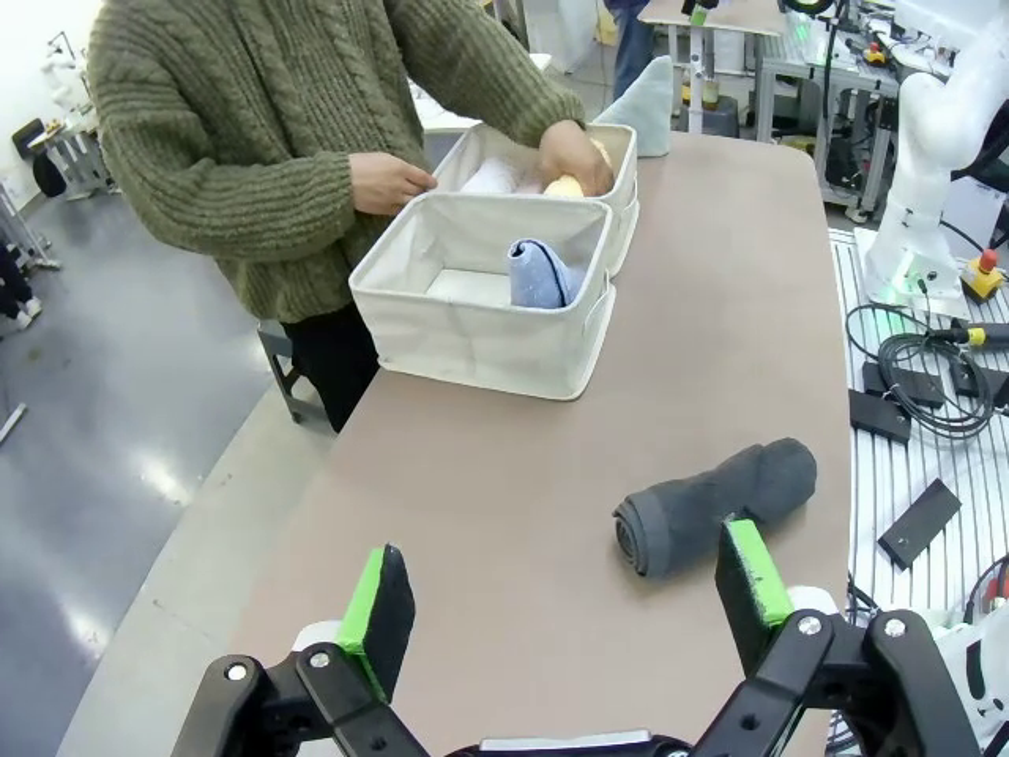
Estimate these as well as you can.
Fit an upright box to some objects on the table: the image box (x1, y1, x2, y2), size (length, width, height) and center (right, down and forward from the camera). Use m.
1. dark gray rolled towel: [613, 438, 817, 579]; [0.204, 0.071, 0.077]; [0.204, 0.127, 0.504] m

